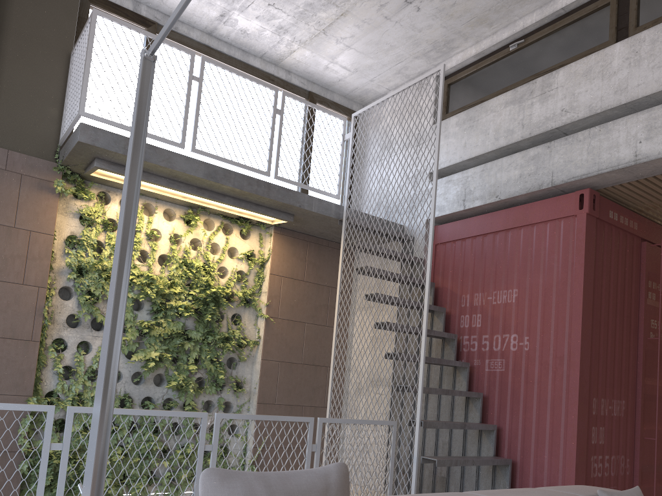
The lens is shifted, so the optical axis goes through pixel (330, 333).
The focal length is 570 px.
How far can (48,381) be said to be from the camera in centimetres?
538

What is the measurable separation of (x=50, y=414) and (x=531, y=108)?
16.3 ft

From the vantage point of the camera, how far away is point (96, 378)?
573cm

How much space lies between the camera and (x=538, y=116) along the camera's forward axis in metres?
5.42

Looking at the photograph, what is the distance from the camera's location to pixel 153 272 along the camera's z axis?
600 cm

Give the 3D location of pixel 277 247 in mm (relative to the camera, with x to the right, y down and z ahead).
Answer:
(-629, -1019, 6687)

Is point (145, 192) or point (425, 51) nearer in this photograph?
point (145, 192)

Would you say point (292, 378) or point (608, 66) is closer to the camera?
point (608, 66)

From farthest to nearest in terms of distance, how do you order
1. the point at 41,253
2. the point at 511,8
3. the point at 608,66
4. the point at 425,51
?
the point at 425,51, the point at 511,8, the point at 41,253, the point at 608,66

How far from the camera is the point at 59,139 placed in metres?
5.38

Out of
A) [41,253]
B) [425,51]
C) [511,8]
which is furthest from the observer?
[425,51]

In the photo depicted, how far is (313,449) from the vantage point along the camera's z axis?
14.6 ft

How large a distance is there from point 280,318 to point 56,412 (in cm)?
257

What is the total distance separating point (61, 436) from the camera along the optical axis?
17.8ft

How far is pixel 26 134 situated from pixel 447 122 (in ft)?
14.2

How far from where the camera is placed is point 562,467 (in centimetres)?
491

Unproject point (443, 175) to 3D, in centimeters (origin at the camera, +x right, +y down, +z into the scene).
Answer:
(130, -184, 659)

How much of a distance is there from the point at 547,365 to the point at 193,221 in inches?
152

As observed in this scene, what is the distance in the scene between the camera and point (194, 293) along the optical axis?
6.15 metres

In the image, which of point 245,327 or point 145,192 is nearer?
point 145,192

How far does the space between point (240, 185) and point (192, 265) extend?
1.19 meters

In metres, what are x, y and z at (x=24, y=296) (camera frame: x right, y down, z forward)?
(-2.79, -0.34, 5.16)

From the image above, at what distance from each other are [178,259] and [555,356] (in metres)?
3.94
